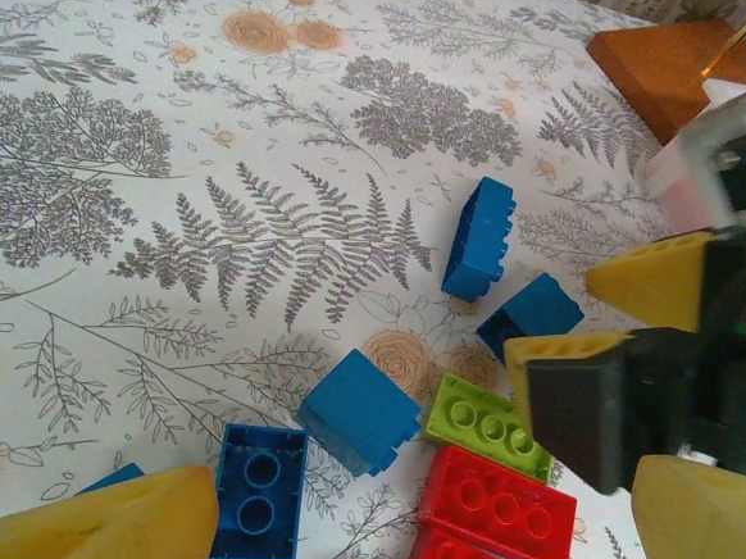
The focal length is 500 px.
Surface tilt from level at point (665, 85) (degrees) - 1 degree
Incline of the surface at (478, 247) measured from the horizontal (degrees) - 1 degree
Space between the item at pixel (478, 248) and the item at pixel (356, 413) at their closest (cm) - 7.4 cm
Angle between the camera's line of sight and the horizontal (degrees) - 57 degrees
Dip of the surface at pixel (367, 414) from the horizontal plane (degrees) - 1 degree
